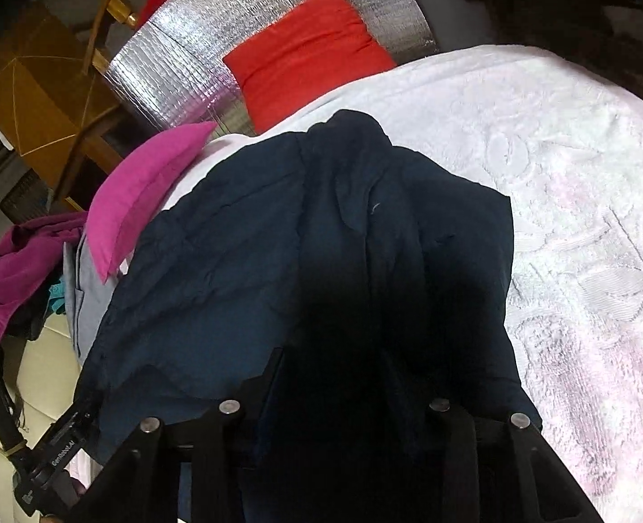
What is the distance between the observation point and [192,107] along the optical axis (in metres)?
0.768

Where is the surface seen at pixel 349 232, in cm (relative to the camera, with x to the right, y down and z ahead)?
(1.4, -1.4, 13.4)

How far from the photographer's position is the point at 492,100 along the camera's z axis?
0.685ft

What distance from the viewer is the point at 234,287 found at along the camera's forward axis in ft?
0.500

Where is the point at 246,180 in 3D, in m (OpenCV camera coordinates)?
(-0.059, -0.064, 0.206)

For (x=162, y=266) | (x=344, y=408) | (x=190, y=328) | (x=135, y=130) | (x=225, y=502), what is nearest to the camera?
(x=225, y=502)

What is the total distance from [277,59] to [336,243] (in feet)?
2.230

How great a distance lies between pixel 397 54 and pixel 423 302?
2.695 ft

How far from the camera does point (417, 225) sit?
0.128m

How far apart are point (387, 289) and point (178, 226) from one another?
8.08 inches

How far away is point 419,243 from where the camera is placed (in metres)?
0.122

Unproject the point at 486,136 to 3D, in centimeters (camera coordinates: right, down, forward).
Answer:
(13.8, -10.9, 18.7)

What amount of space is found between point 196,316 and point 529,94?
14.21 inches

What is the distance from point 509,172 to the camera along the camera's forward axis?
0.158 m

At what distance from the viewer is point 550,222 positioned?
125 mm

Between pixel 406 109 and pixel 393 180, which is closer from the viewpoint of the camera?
pixel 393 180

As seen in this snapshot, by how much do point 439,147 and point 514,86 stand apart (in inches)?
6.01

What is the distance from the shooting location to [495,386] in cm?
8.0

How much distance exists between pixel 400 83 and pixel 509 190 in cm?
30.2

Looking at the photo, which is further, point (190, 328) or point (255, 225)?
point (255, 225)

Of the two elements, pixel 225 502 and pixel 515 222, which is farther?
pixel 515 222

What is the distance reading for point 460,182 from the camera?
0.138m

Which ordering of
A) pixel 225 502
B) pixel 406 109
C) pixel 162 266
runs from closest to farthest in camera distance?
pixel 225 502, pixel 162 266, pixel 406 109
